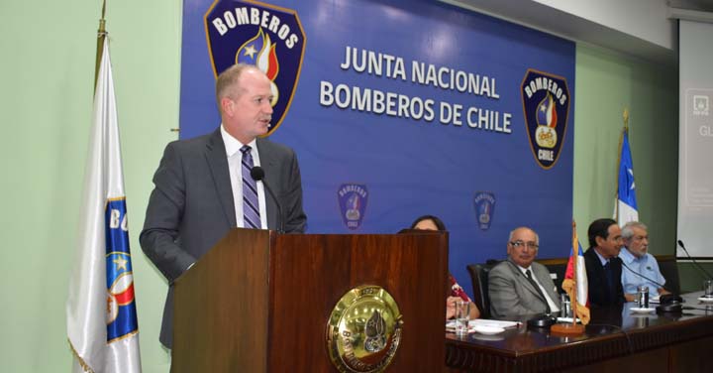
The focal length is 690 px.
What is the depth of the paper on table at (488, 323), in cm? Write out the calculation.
Edge pixels: (445, 326), (521, 323)
Physical span parallel to the image plane ≈ 33.8 cm
Span in pixels = sqrt((521 - 445)^2 + (326 - 323)^2) = 76 px
Depth = focal length * physical span / span in pixels = 690 * 33.8 / 76 = 306.9 cm
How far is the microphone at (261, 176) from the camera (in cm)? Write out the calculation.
Edge pixels: (254, 166), (279, 215)
Physical span parallel to the image plane ≈ 14.5 cm
Span in pixels = sqrt((279 - 254)^2 + (215 - 166)^2) = 55 px
Depth = focal length * physical span / span in pixels = 690 * 14.5 / 55 = 181.9 cm
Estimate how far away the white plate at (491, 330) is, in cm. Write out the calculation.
Edge pixels: (472, 328), (505, 330)
Physical span parallel to the image plane ≈ 13.7 cm
Span in pixels = sqrt((505 - 472)^2 + (330 - 328)^2) = 33 px
Depth = focal length * physical span / span in pixels = 690 * 13.7 / 33 = 286.5 cm
